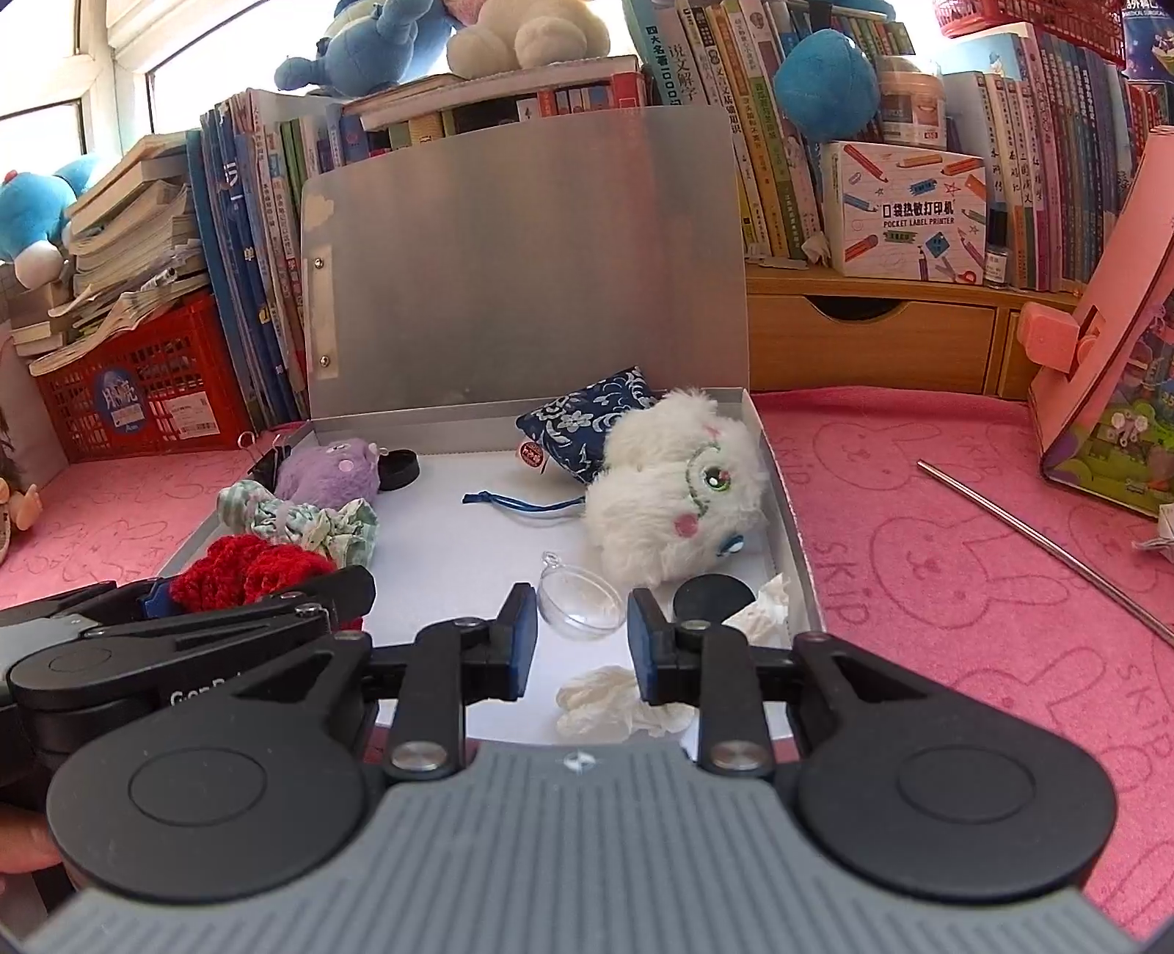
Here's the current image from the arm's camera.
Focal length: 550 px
<question>Which side of the purple fluffy toy near [332, 475] is the white fluffy toy near [674, 501] on in the image, left or right? Return JSON.</question>
<answer>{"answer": "right"}</answer>
<question>Find the white tissue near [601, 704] in the image. Is the purple fluffy toy near [332, 475] to the right or left of it? Return JSON.</question>
<answer>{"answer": "left"}</answer>
<question>To place the white fluffy toy near [674, 501] at the white tissue, would a person move it down or up in the picture? Return JSON.</question>
<answer>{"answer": "down"}</answer>
<question>Against the white tissue as a reference, what is the depth of the purple fluffy toy near [332, 475] relative to the camera? Answer farther or closer. Return JSON.</question>
<answer>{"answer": "farther"}</answer>
